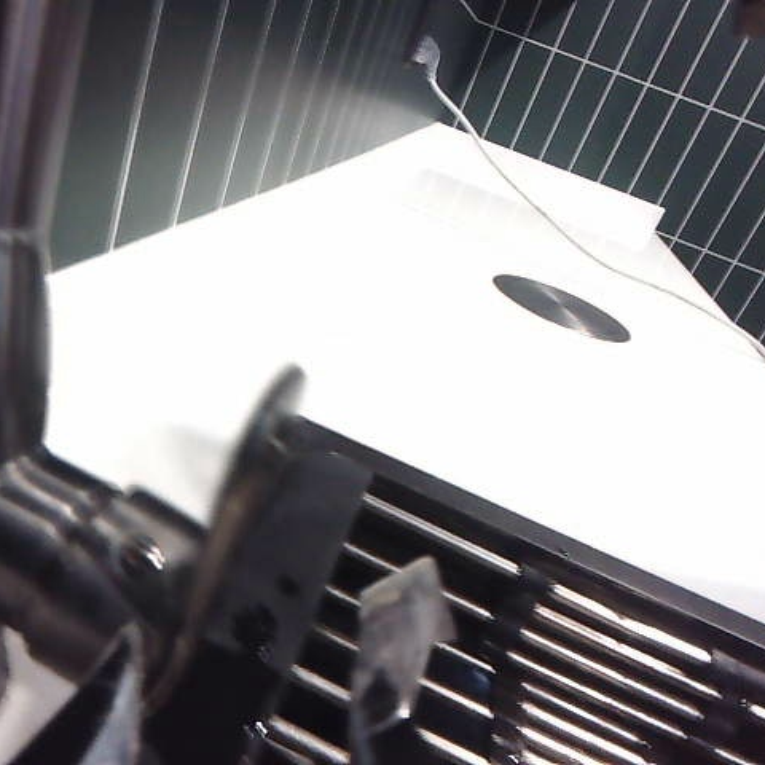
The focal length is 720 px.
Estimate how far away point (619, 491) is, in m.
0.48
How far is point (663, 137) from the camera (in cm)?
168.4
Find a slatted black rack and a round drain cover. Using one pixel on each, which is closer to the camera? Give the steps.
Slatted black rack: pixel (584, 660), depth ≈ 37.0 cm
Round drain cover: pixel (552, 303), depth ≈ 84.5 cm
Compare the depths: 37.0 < 84.5
Closer: slatted black rack
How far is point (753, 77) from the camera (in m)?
1.59
